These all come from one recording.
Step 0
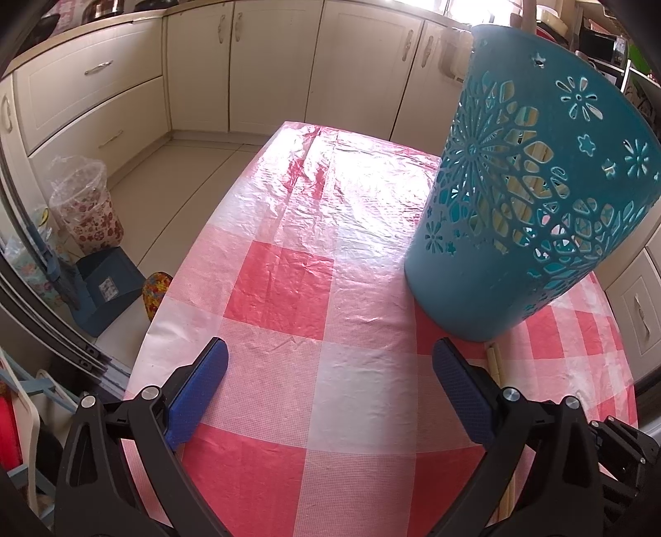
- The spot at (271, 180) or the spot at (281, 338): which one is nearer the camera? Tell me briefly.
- The spot at (281, 338), by the look of it.
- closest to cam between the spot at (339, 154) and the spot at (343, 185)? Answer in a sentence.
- The spot at (343, 185) sits closer.
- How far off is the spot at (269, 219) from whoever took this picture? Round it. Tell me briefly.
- Close to 7 inches.
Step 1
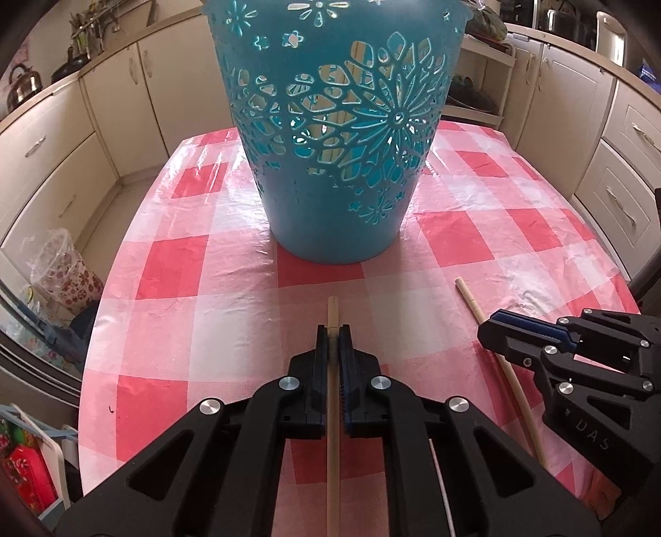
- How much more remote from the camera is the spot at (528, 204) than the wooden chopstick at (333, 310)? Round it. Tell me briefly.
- Around 3 inches deeper.
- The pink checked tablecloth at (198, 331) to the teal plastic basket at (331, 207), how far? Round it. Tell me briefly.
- Best guess: 4 inches.
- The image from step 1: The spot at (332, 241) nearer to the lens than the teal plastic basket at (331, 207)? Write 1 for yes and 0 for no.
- 0
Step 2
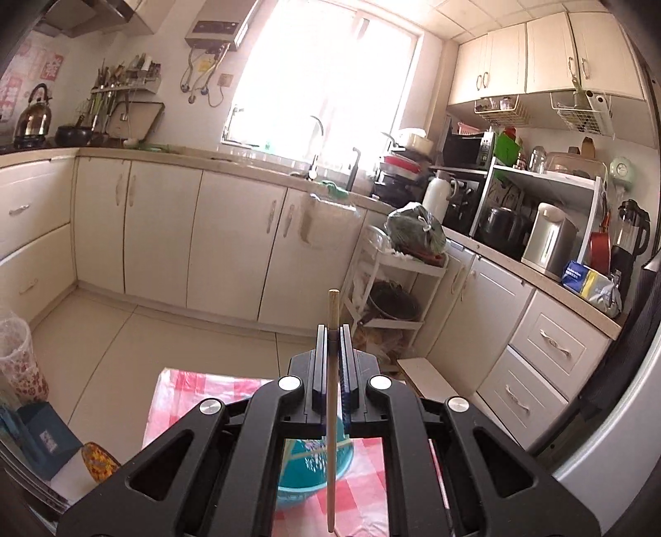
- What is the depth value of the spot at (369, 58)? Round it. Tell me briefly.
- Roughly 53 inches from the viewpoint.
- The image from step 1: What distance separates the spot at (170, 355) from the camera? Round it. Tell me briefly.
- Roughly 5 inches.
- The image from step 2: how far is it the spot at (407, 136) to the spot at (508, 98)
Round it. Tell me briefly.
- Somewhere around 28 inches.
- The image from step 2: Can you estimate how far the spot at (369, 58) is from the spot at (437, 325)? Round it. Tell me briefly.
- Roughly 70 inches.
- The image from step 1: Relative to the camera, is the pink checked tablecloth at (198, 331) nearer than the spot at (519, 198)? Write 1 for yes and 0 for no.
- 1
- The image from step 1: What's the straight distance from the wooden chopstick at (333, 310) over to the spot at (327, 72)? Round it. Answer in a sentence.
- It's about 5 inches.
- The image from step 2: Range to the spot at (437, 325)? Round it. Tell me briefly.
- Somewhere near 42 inches.
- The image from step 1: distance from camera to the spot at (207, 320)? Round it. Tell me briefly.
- 6 inches from the camera.
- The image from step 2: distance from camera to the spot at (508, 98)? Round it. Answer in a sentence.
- The depth is 36 inches.
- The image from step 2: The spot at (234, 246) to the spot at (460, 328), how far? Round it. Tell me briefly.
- About 41 inches.
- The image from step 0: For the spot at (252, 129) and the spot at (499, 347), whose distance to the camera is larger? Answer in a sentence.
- My answer is the spot at (252, 129).
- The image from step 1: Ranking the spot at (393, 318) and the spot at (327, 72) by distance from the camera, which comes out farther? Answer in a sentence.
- The spot at (393, 318) sits farther back.
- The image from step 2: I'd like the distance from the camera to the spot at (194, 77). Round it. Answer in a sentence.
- The depth is 42 inches.
